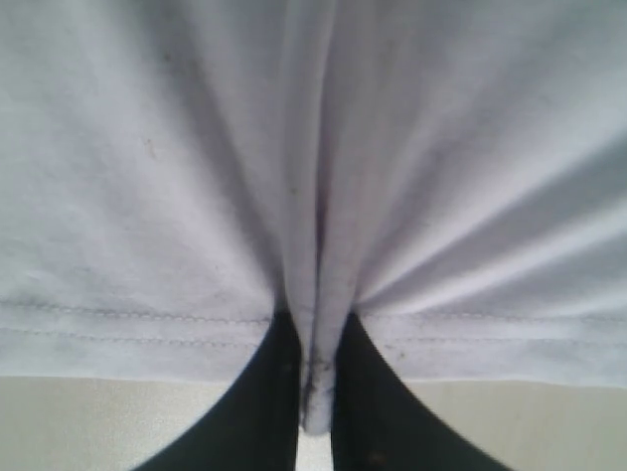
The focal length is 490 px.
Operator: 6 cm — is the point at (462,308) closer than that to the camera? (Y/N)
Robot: N
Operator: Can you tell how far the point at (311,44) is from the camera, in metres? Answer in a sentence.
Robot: The distance from the camera to the point at (311,44) is 0.086 m.
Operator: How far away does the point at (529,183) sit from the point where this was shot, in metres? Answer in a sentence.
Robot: The camera is separated from the point at (529,183) by 0.106 m.
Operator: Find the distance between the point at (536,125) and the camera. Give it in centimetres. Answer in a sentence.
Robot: Relative to the camera, the point at (536,125) sits at a depth of 10.0 cm.
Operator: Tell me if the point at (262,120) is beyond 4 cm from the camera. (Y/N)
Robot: Y
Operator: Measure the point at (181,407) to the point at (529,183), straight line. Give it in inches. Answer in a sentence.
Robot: The distance from the point at (181,407) to the point at (529,183) is 3.8 in.
